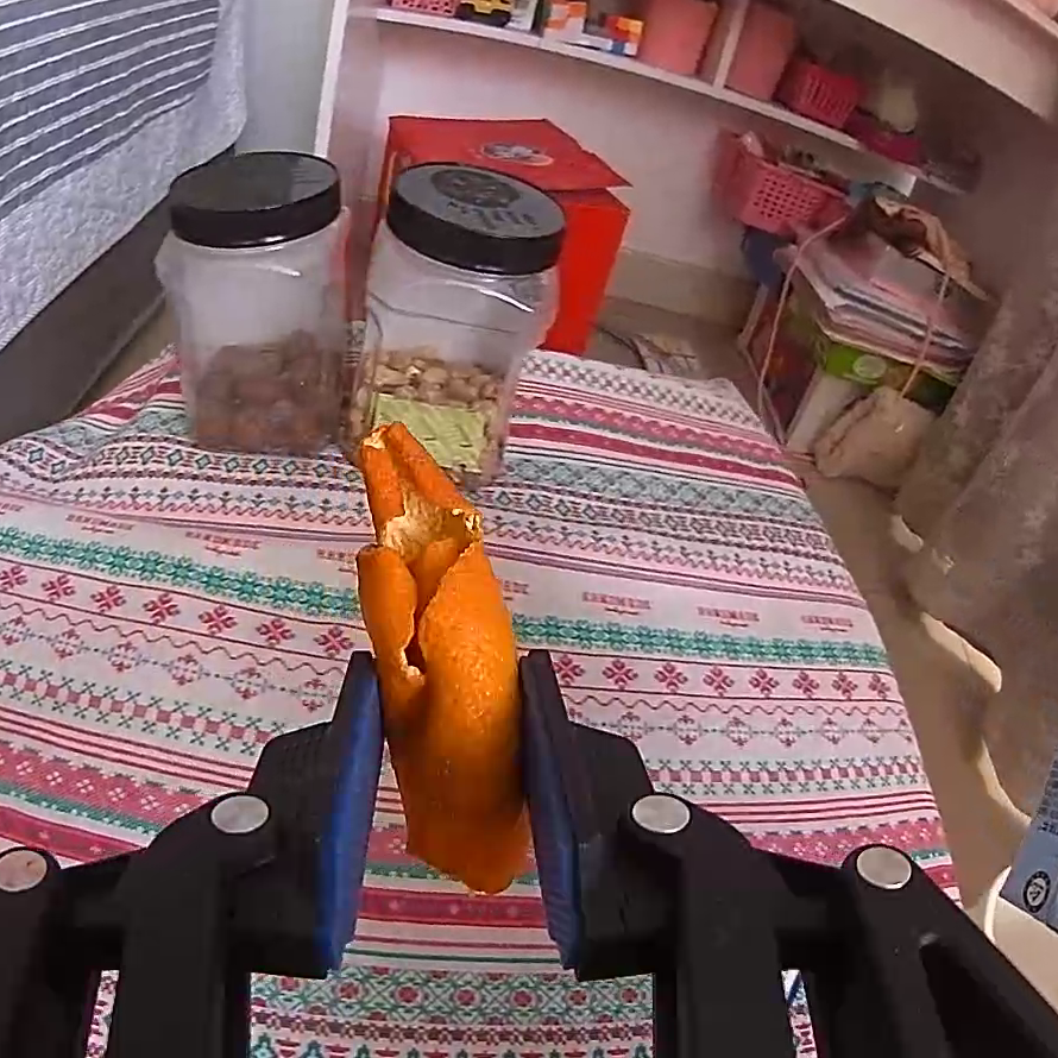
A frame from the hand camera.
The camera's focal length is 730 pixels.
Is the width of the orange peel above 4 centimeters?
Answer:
no
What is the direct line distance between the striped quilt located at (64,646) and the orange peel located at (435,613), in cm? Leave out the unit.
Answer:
27.1
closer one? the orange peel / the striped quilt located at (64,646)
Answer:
orange peel
